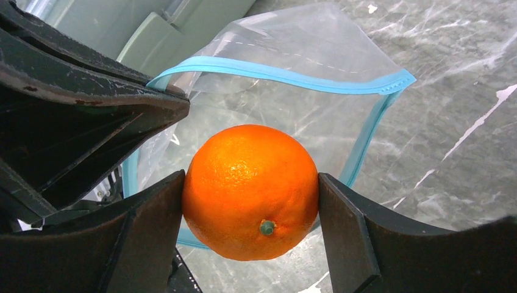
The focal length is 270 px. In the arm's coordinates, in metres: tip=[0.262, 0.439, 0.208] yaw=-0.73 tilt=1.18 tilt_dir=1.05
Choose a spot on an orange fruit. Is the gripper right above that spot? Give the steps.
Orange fruit: pixel (250, 198)
Where the gripper would land: (253, 178)
Gap right in the image ≈ 0.013 m
Gap up in the image ≈ -0.013 m
Image right, in the arm's axes = (cos(yaw), sin(yaw)) = (cos(-0.73), sin(-0.73)) = (0.745, -0.667)
Image up, in the arm's axes = (-sin(yaw), cos(yaw)) = (0.667, 0.745)
Move = gap right × image right + gap up × image up = 0.013 × (0.745, -0.667) + (-0.013) × (0.667, 0.745) = (0.001, -0.018) m
Target = tip + move = (0.262, 0.439) + (0.001, -0.018) = (0.263, 0.421) m
Distance to move = √(0.001² + (-0.018)²) = 0.018 m
Lined up (within 0.02 m)? 0.018 < 0.02, so yes
